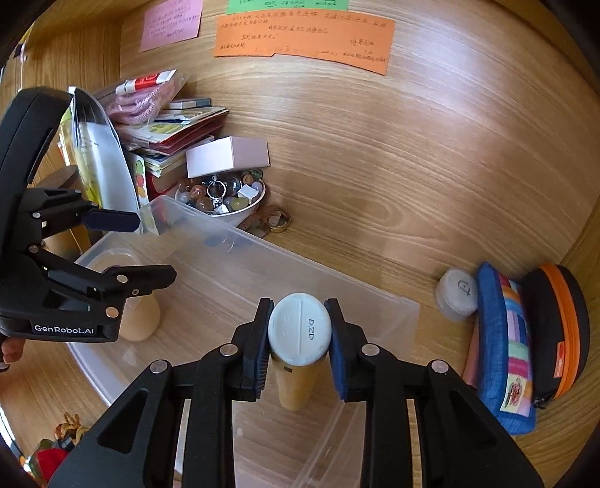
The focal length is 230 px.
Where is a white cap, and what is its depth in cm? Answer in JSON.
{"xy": [299, 322], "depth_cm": 8.9}
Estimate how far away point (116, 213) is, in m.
0.151
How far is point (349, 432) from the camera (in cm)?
14.2
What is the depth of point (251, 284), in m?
0.236
